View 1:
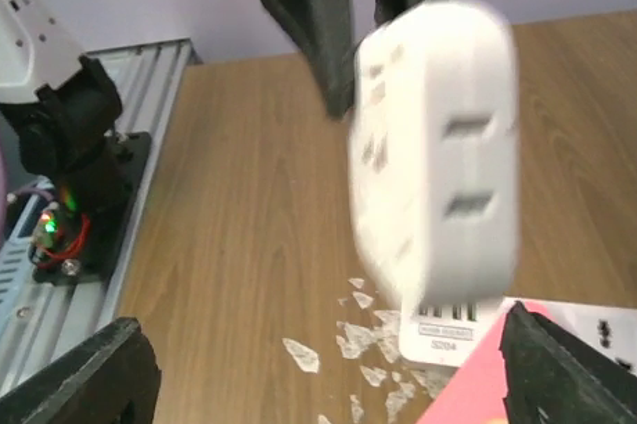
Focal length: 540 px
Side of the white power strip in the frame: right.
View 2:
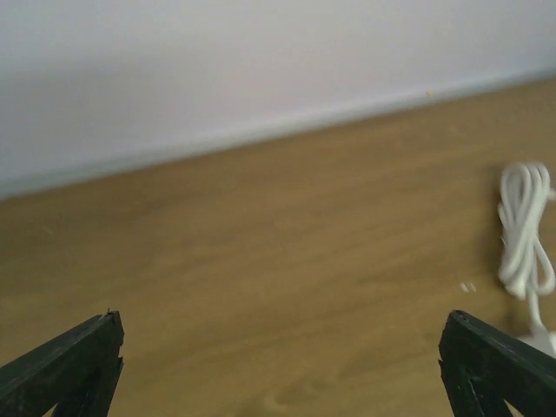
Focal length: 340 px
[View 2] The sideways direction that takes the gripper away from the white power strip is left.
